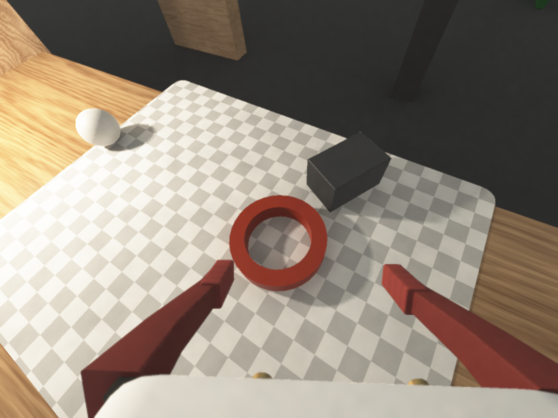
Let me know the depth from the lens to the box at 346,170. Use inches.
around 10.8 in

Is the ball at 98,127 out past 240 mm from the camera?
yes

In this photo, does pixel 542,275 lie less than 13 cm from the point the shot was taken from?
no

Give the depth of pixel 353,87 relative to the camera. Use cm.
around 139.3 cm

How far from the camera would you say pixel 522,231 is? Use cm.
around 28.0 cm

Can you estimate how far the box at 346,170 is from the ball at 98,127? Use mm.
around 365 mm

